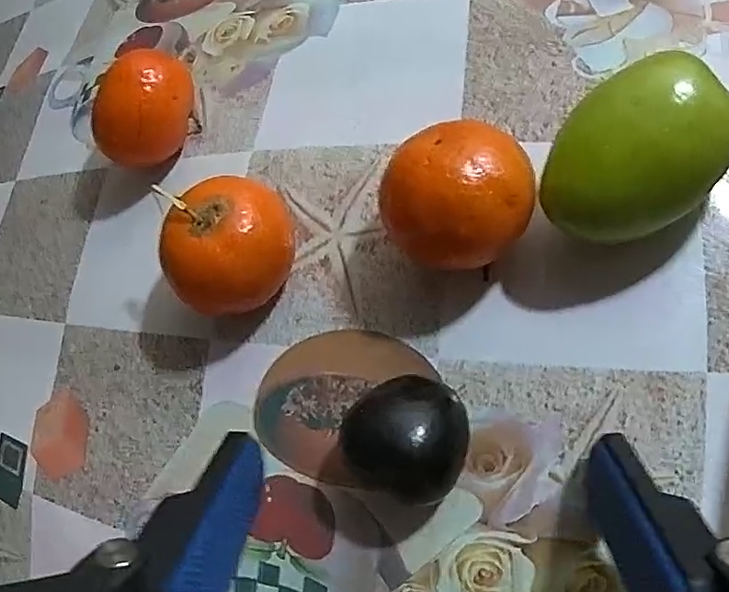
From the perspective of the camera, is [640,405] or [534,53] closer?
[640,405]

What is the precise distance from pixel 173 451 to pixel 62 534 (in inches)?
2.29

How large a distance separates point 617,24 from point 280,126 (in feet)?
0.373

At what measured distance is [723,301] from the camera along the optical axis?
0.119 meters

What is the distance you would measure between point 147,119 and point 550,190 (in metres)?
0.123

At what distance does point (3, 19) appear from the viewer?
0.943 ft

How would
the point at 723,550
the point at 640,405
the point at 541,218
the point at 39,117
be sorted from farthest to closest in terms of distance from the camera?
the point at 39,117 > the point at 541,218 > the point at 640,405 > the point at 723,550

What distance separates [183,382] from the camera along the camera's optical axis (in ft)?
0.526

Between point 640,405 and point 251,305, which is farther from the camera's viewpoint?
point 251,305

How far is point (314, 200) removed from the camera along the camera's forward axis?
16.4 centimetres

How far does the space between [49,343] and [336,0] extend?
0.163 m

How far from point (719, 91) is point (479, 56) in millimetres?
79

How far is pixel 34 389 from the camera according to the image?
18.0cm

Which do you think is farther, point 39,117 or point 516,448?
point 39,117

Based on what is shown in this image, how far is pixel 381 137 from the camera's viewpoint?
0.164m

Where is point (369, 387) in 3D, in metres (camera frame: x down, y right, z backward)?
(0.023, 0.001, -0.142)

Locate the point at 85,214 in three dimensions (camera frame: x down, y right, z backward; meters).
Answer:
(-0.031, -0.108, -0.197)

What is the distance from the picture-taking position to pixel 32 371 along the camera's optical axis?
0.183 meters

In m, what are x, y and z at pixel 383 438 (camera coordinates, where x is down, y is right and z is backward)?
(0.030, 0.004, -0.116)

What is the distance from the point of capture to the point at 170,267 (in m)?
0.138

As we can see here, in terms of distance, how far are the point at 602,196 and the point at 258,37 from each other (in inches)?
5.69

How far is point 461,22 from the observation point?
16.8 centimetres

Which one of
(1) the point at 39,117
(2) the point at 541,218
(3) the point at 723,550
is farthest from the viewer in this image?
(1) the point at 39,117
